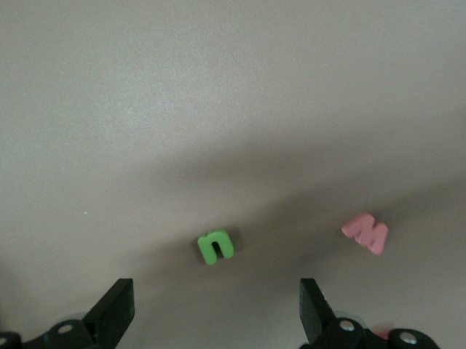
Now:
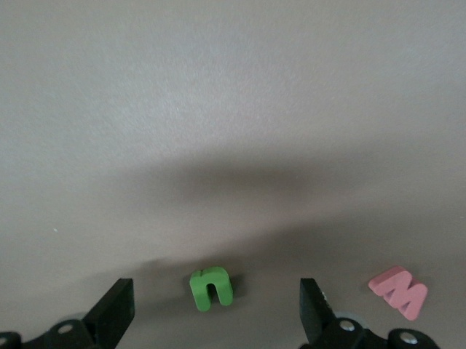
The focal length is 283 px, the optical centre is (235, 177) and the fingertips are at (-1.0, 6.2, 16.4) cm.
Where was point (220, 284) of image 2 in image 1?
[222, 241]
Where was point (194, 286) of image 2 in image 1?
[202, 245]
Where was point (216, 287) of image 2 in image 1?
[219, 244]
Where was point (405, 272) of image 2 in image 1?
[369, 215]
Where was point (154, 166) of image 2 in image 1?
[159, 153]
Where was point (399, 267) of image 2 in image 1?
[364, 213]
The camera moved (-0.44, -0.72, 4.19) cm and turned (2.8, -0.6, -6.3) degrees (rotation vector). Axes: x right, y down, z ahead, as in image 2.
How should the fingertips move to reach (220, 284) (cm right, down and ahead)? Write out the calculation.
In image 1: (222, 241)
Lens distortion: small
Corrected for the turn = (222, 241) rotated by (-2.8, 0.6, 6.3) degrees = (217, 254)
Shift in y = 254 - 284 = -30 px
Pixels from centre = 254 - 177 = 77 px
Depth = (focal length * move down - pixels from centre * move ahead) / shift = (283 * (-0.72) - 77 * 4.19) / (-30) = (-203.76 - 322.63) / (-30) = -526.39 / (-30) = 17.5 cm
Right of the camera = (x - centre x) * depth / focal length = (220 - 235) * 17.5 / 283 = -0.9 cm
Down from the camera = (y - centre y) * depth / focal length = (284 - 177) * 17.5 / 283 = 6.6 cm
From the fingertips = (right, down, depth) - fingertips = (-0.9, 6.6, 17.5) - (-1.0, 6.2, 16.4) = (0.1, 0.4, 1.1) cm
Is that point where the fingertips would close? maybe
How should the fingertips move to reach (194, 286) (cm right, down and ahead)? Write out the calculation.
In image 1: (202, 245)
Lens distortion: small
Corrected for the turn = (202, 245) rotated by (-2.8, 0.6, 6.3) degrees = (196, 256)
Shift in y = 256 - 286 = -30 px
Pixels from centre = 256 - 177 = 79 px
Depth = (focal length * move down - pixels from centre * move ahead) / shift = (283 * (-0.72) - 79 * 4.19) / (-30) = (-203.76 - 331.01) / (-30) = -534.77 / (-30) = 17.8 cm
Right of the camera = (x - centre x) * depth / focal length = (194 - 235) * 17.8 / 283 = -2.6 cm
Down from the camera = (y - centre y) * depth / focal length = (286 - 177) * 17.8 / 283 = 6.9 cm
From the fingertips = (right, down, depth) - fingertips = (-2.6, 6.9, 17.8) - (-1.0, 6.2, 16.4) = (-1.6, 0.7, 1.4) cm
Is that point where the fingertips would close? maybe
